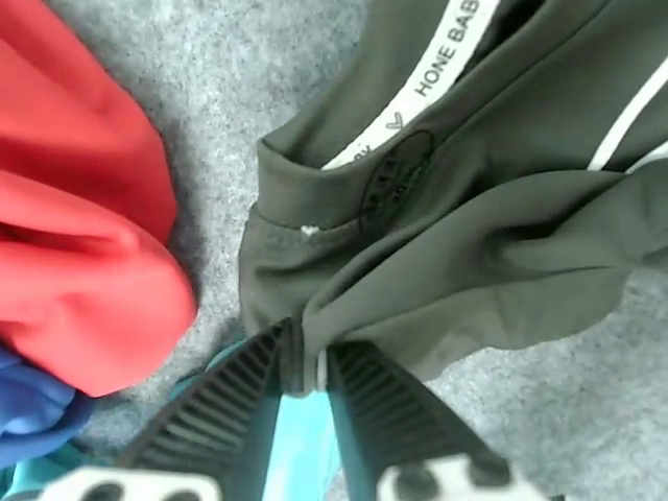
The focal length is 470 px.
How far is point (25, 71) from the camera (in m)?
0.119
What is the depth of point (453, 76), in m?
0.132
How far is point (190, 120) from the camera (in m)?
0.156
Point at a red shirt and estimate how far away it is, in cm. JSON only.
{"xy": [73, 240], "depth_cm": 11.6}
